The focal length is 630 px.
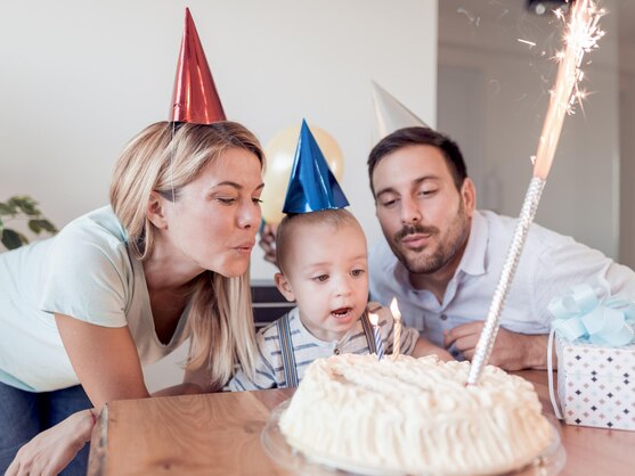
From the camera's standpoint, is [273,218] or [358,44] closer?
[273,218]

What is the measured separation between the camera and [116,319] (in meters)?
1.15

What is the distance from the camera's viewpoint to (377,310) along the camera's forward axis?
4.73 ft

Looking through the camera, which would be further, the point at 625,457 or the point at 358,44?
the point at 358,44

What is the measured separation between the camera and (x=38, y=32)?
2.34m

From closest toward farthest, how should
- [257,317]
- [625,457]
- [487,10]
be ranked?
[625,457]
[257,317]
[487,10]

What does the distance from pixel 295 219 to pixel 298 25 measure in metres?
1.60

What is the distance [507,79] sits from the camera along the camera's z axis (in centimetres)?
381

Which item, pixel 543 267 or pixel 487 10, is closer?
pixel 543 267

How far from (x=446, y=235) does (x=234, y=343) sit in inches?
26.2

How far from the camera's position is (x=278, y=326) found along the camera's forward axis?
4.41ft

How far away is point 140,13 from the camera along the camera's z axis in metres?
2.47

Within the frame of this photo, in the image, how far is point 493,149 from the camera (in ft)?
12.3

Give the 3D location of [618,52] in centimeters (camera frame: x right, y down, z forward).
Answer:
(224, -138, 463)

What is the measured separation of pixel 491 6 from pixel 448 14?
0.24 meters

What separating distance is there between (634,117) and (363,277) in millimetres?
4239

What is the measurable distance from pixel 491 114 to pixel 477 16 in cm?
59

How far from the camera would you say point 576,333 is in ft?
2.87

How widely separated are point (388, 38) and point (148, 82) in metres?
1.09

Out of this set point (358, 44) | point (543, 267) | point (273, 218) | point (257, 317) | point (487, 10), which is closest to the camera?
point (543, 267)

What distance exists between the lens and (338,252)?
129 centimetres

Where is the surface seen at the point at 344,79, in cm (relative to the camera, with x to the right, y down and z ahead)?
(12, -70, 277)

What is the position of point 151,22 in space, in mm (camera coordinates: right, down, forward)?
(-653, -848, 2480)
